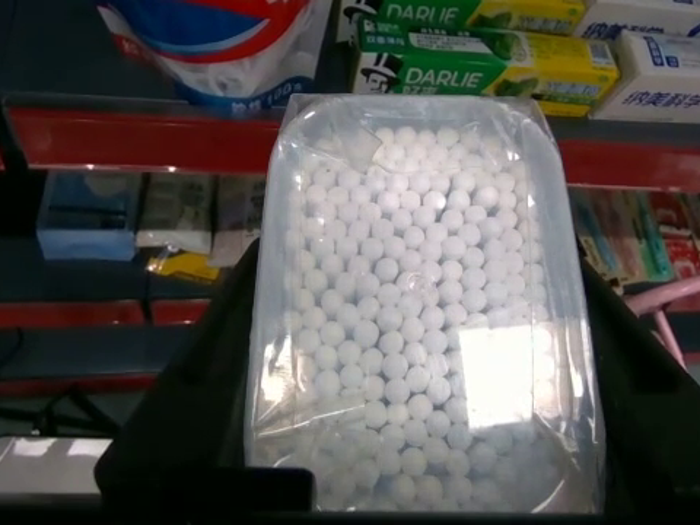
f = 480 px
Report the depth value at the toothpaste boxes at (487, 59).
31.9 centimeters
From the camera's point of view, which is nearer: point (66, 86) or point (53, 371)?
Point (66, 86)
Now find how far point (425, 59) is from the toothpaste boxes at (487, 59).
4.4 centimeters
Which one is closer to the lens, point (425, 59) or point (570, 117), in this image?
Point (425, 59)
distance from camera to point (89, 419)?
110.3 centimeters
is point (56, 210) closer than 100 centimeters to the camera
Yep
What's the distance from my viewpoint to point (206, 200)?
70.9 centimeters
Taking depth into account, what's the distance between point (89, 419) and point (53, 371)?
15.8 centimeters
